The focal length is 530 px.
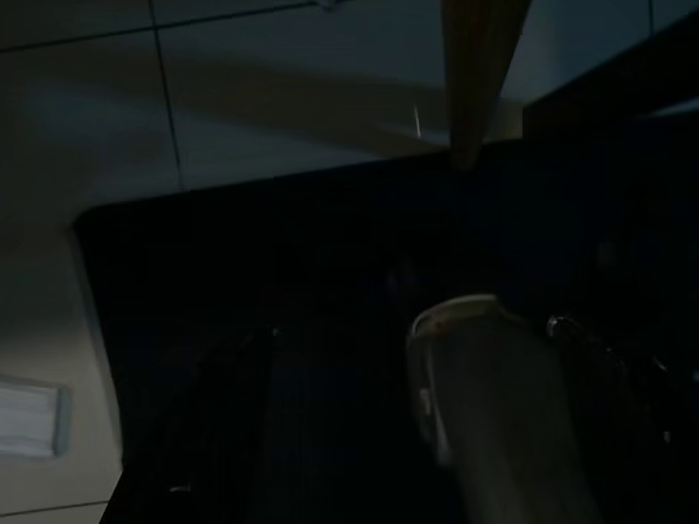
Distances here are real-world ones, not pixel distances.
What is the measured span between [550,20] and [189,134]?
44.8 cm

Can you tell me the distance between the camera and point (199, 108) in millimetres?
626

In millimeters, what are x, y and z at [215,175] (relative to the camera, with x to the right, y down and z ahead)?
(-160, -104, 634)

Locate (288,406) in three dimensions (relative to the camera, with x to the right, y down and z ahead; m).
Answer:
(-0.075, 0.181, 0.657)

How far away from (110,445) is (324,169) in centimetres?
43.9

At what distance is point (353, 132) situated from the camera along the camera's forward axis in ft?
2.05

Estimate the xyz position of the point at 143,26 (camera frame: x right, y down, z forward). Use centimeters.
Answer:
(-24.2, -27.7, 61.9)

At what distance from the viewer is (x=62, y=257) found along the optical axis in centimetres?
64.3

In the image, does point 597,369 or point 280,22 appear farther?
point 280,22

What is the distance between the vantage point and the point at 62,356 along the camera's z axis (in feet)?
2.15

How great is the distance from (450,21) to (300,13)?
0.38 meters

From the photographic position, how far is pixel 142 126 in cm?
62.9

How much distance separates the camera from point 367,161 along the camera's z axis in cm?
62.8

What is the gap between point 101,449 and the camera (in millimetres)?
667

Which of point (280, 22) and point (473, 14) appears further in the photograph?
point (280, 22)

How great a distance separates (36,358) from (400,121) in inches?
20.99

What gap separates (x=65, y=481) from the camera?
672 mm

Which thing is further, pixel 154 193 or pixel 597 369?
pixel 154 193

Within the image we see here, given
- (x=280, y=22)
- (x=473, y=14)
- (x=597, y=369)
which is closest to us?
(x=597, y=369)

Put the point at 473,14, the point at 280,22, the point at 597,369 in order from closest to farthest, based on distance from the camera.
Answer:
the point at 597,369
the point at 473,14
the point at 280,22

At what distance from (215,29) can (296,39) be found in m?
0.10

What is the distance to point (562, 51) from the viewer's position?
2.014 feet

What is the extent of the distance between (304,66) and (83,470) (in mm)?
573
